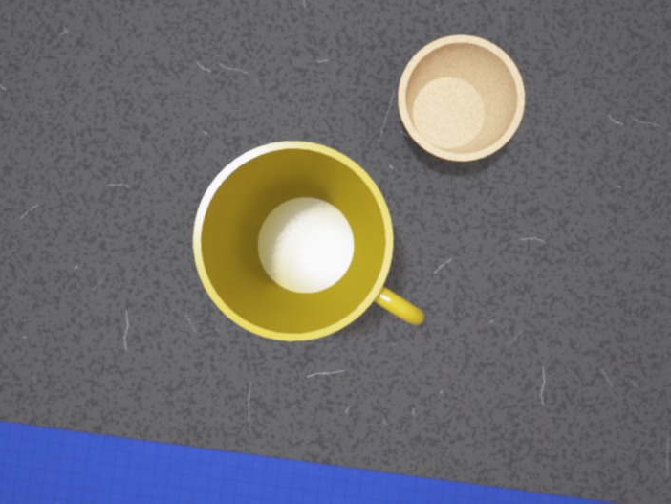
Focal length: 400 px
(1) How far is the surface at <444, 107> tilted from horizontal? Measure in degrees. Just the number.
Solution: 0
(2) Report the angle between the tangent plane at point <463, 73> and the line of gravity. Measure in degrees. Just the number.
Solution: 29
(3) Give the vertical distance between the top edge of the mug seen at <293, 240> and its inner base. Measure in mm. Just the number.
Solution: 113
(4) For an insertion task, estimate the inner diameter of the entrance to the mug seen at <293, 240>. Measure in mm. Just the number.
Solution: 91
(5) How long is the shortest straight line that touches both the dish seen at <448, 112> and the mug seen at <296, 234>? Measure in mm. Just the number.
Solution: 64
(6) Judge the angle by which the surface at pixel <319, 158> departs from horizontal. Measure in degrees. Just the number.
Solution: 86
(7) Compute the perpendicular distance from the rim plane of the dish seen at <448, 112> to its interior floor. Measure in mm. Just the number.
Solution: 30
